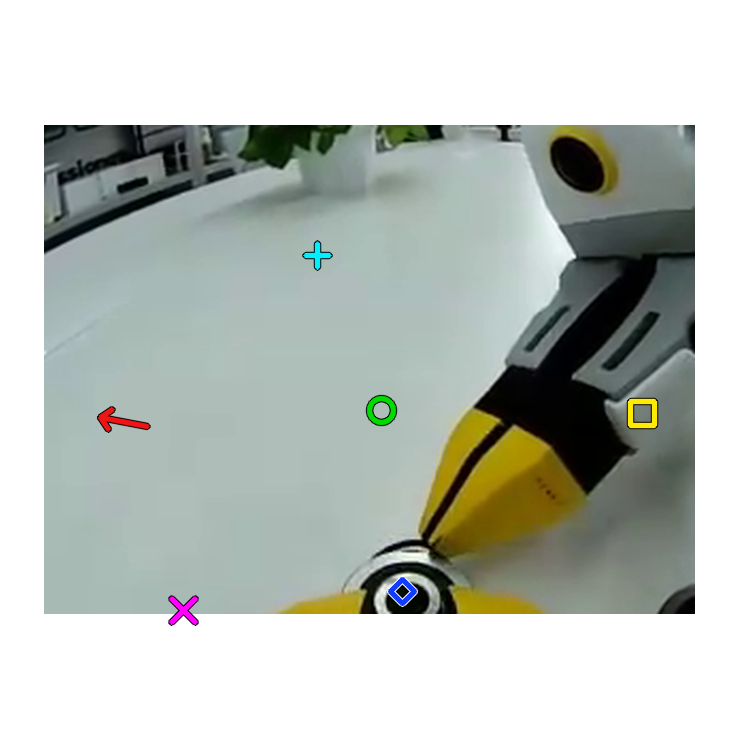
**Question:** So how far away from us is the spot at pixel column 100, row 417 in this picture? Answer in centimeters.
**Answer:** 24.8 centimetres

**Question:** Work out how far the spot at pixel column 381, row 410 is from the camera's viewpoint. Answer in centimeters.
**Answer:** 22.7 centimetres

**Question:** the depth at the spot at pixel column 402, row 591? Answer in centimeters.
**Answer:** 12.1 centimetres

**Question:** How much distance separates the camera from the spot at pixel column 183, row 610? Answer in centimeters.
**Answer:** 13.9 centimetres

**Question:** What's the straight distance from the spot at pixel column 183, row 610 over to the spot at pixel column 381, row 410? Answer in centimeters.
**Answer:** 13.4 centimetres

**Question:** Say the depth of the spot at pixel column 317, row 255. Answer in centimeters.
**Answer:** 44.9 centimetres

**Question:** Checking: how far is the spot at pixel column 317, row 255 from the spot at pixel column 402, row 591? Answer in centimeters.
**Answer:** 38.0 centimetres

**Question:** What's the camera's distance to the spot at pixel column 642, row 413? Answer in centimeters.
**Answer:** 11.1 centimetres

